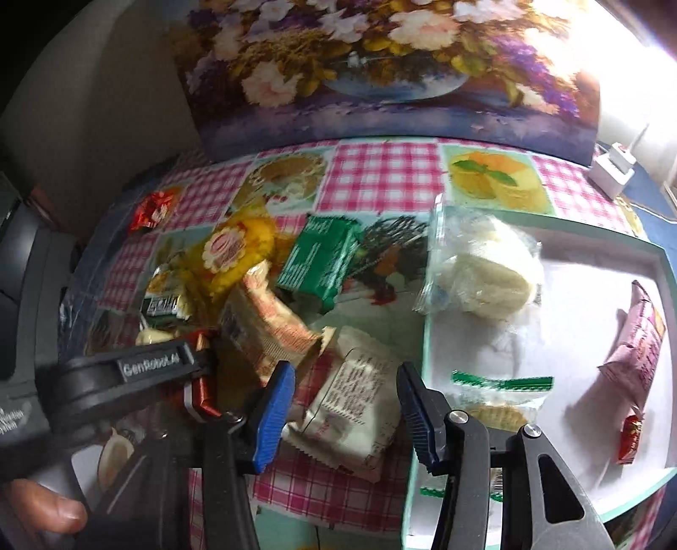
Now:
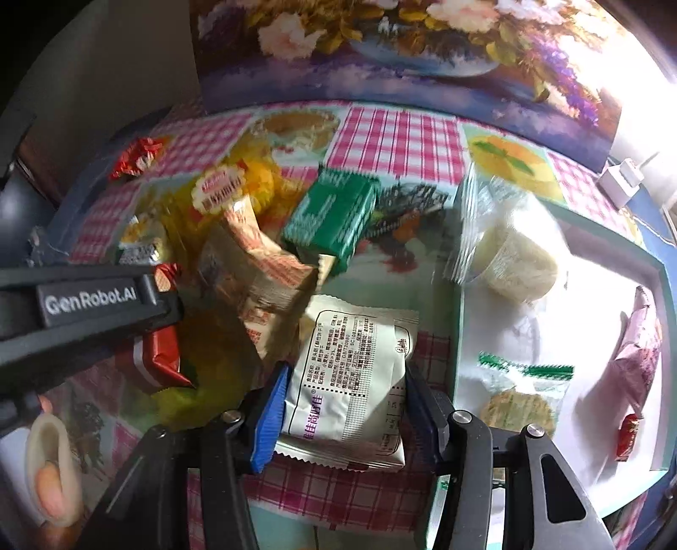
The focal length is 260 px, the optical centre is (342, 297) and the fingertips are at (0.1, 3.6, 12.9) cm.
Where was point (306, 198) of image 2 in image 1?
[295, 248]
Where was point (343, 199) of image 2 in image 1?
[325, 245]
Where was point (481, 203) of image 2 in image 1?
[448, 232]
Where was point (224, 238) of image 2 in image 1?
[243, 303]
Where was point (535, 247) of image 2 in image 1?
[500, 268]
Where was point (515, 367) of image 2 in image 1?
[489, 383]
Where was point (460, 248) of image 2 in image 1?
[427, 279]
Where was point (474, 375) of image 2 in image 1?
[448, 392]
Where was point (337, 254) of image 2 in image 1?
[321, 297]
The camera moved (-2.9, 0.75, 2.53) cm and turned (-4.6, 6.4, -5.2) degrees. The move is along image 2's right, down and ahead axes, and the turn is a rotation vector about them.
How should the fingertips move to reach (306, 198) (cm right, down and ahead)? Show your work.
Same point in image 1: (295, 248)
Lens distortion: small
Without the rotation = (295, 248) rotated by (4.6, -6.4, 5.2) degrees = (269, 219)
Parallax in x = 269 - 306 = -37 px
Pixels from centre = 269 - 342 = -73 px
Depth = (focal length · move right - pixels from centre · move ahead) / parallax = (260 · (-2.9) - (-73) · 2.53) / (-37) = (-754 - (-184.69)) / (-37) = -569.31 / (-37) = 15.4 cm
Right of the camera ≈ -2.3 cm
Down from the camera ≈ -6.3 cm
Offset = (right, down, depth) - fingertips = (-2.3, -6.3, 15.4) - (0.1, 3.6, 12.9) = (-2.4, -9.9, 2.5) cm
Would closing now pinch that exact spot? no
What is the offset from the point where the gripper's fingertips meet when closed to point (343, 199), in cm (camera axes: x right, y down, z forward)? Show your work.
Same point in image 1: (325, 245)
Lens distortion: small
Without the rotation = (325, 245) rotated by (4.6, -6.4, 5.2) degrees = (301, 219)
Parallax in x = 301 - 343 = -42 px
Pixels from centre = 301 - 342 = -41 px
Depth = (focal length · move right - pixels from centre · move ahead) / parallax = (260 · (-2.9) - (-41) · 2.53) / (-42) = (-754 - (-103.73)) / (-42) = -650.27 / (-42) = 15.5 cm
Right of the camera ≈ 0.0 cm
Down from the camera ≈ -6.2 cm
Offset = (right, down, depth) - fingertips = (0.0, -6.2, 15.5) - (0.1, 3.6, 12.9) = (-0.1, -9.8, 2.6) cm
Would closing now pinch that exact spot? no
